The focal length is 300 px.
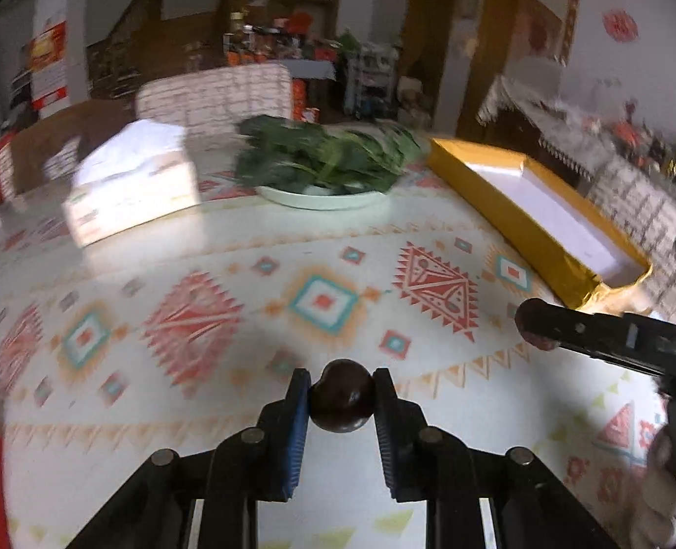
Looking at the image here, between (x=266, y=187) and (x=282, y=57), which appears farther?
(x=282, y=57)

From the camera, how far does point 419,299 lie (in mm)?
215

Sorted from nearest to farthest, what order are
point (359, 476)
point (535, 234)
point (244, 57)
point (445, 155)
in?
point (359, 476) → point (535, 234) → point (445, 155) → point (244, 57)

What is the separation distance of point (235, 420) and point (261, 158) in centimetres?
25.3

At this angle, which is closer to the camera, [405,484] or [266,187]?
[405,484]

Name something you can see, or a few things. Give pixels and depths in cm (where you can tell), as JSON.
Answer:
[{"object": "tissue box", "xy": [132, 189], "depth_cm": 22.9}, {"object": "small round dark fruit", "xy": [342, 403], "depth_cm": 10.3}, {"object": "patterned counter", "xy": [196, 272], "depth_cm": 21.5}, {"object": "yellow tray", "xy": [540, 223]}]

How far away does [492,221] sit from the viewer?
309 mm

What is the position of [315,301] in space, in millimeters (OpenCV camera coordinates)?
(-15, 19, 203)

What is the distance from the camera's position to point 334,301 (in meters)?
0.206

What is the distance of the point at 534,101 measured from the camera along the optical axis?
1.085 metres

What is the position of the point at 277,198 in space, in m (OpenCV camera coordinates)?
(-0.059, -0.074, 0.286)

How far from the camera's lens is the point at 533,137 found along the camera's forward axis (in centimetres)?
115.5

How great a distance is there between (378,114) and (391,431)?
12.356 feet

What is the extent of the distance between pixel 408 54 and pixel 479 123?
2151 mm

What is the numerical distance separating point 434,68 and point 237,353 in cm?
336.7

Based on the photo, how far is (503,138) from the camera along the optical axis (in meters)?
1.357

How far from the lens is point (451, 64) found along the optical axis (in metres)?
2.192

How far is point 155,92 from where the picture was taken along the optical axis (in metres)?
0.543
